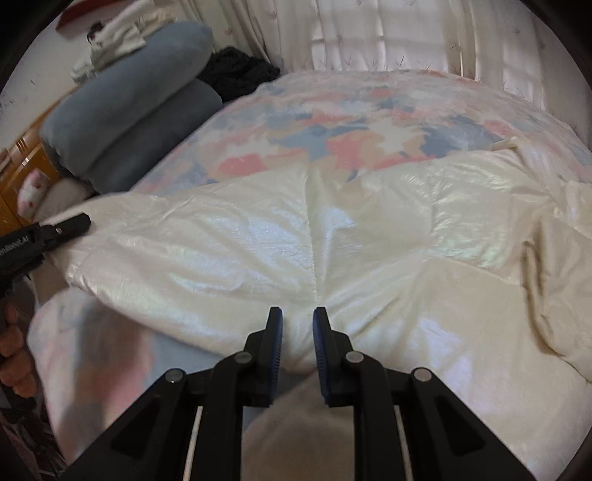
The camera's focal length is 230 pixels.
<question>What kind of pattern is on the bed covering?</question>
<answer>blotchy pastel pink, blue and cream</answer>
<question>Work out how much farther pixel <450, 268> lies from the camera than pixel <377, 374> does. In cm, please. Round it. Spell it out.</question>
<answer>Seven centimetres.</answer>
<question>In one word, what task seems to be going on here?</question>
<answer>folding</answer>
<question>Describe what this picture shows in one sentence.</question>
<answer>A shiny cream garment lies on a pastel-patterned bed, with black gripper jaws in front of it, another black gripper at its left end, and grey cushion-like bedding stacked behind.</answer>
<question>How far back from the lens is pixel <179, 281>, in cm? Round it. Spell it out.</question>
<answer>Fourteen centimetres.</answer>
